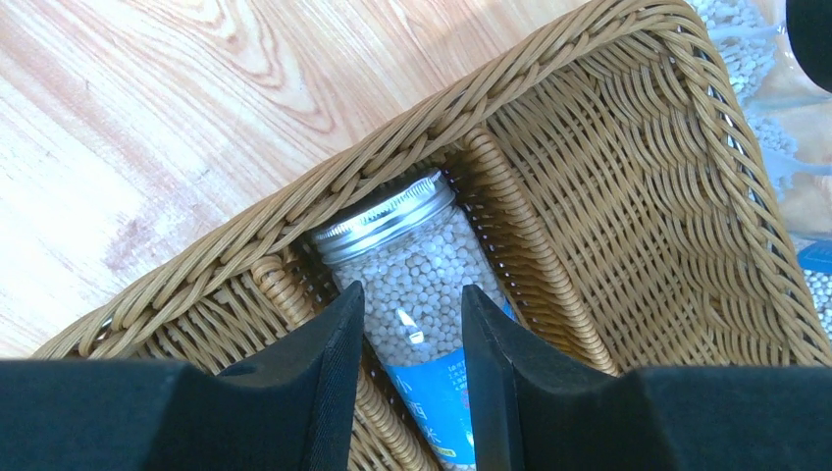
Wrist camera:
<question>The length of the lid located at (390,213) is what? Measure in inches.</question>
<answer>Roughly 2.0 inches at its longest.</answer>
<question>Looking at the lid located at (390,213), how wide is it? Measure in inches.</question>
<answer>roughly 0.6 inches</answer>
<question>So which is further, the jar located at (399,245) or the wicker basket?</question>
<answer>The more distant is the wicker basket.</answer>
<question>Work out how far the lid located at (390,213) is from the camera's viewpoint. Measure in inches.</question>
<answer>About 5.7 inches from the camera.</answer>
